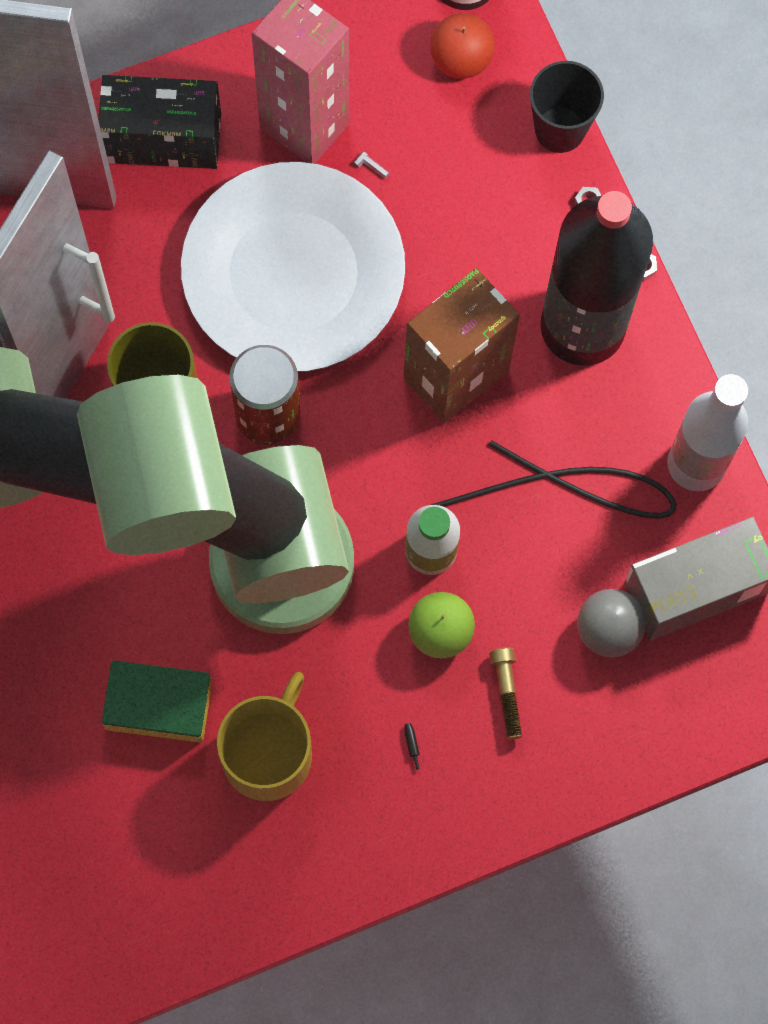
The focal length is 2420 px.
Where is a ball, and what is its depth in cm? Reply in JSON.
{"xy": [611, 623], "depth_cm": 233.0}
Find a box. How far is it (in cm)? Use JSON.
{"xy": [160, 121], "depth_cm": 245.1}
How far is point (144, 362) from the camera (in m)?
2.461
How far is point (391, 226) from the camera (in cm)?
248.6
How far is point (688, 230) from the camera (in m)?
3.201
